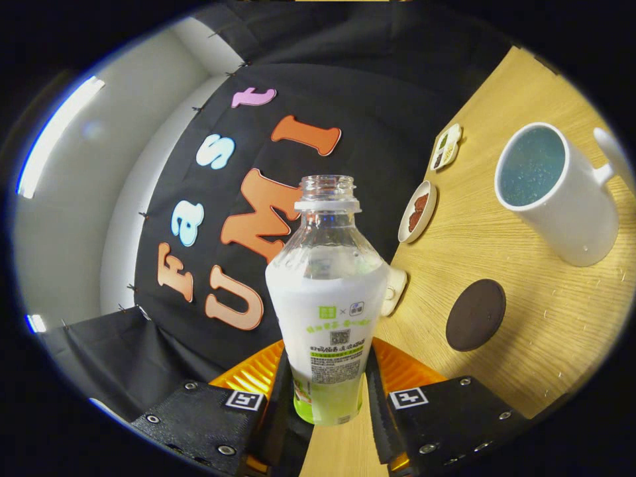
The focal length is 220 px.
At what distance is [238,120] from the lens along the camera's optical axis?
2.916 ft

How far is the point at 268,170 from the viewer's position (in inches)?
31.83

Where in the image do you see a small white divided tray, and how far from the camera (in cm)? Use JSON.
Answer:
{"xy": [446, 147], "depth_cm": 48.3}

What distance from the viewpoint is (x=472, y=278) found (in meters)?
0.215

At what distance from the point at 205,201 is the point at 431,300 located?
3.129ft

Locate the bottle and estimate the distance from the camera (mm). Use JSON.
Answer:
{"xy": [329, 298], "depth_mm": 79}

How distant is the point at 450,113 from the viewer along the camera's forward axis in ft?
2.223

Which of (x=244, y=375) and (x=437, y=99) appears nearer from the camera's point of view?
(x=244, y=375)

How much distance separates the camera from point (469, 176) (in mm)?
328

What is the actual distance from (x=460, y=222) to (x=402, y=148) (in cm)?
55.6

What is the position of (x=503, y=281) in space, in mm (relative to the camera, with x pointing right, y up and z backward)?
(187, -48, -156)

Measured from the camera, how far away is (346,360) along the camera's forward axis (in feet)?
0.297

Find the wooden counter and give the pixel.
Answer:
(561, 318)

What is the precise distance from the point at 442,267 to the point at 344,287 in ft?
0.975

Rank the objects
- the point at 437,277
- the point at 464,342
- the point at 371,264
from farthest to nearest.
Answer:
the point at 437,277
the point at 464,342
the point at 371,264

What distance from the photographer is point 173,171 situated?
3.244ft

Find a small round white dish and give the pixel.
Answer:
[417, 212]

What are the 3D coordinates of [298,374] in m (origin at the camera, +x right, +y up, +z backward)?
(-0.012, -0.089, -0.101)

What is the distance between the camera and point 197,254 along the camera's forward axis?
2.884 ft

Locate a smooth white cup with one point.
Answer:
(561,199)

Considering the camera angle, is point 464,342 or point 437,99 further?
point 437,99

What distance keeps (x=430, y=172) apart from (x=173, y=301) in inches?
51.80
